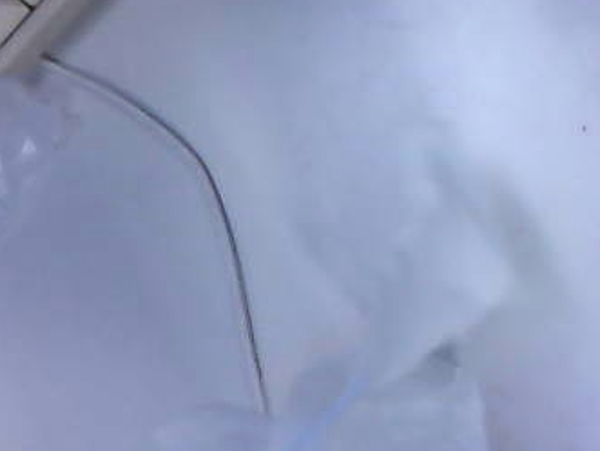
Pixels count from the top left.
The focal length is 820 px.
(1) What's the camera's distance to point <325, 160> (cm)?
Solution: 28.7 cm
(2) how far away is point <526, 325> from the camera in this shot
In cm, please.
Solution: 27.1 cm
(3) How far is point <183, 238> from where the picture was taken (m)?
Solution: 0.305 m
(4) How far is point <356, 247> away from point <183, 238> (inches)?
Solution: 2.5 in
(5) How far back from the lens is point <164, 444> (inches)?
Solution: 12.3 in
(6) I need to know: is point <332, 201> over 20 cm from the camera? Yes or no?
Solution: yes
